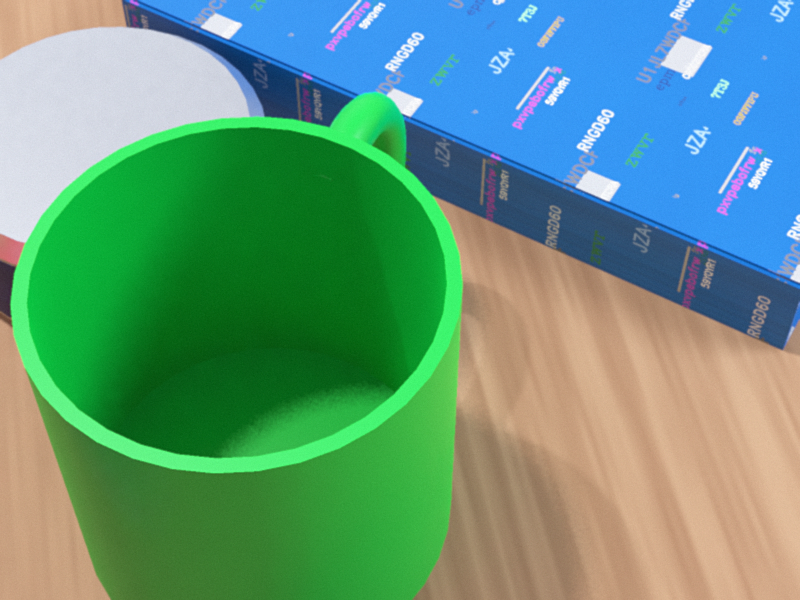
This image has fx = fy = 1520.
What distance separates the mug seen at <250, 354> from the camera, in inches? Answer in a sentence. The image puts the mug seen at <250, 354> at a depth of 15.0 inches.
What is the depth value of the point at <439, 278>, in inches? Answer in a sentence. From the viewpoint of this photo, the point at <439, 278> is 12.1 inches away.
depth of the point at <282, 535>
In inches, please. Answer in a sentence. The distance between the lens and the point at <282, 535> is 11.3 inches.
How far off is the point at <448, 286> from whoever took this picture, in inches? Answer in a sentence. From where the picture was taken, the point at <448, 286> is about 11.5 inches away.
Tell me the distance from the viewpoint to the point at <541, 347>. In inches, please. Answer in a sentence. Seen from the camera, the point at <541, 347> lies at a depth of 15.2 inches.
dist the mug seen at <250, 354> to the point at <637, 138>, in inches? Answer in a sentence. The real-world distance between the mug seen at <250, 354> and the point at <637, 138> is approximately 4.5 inches.
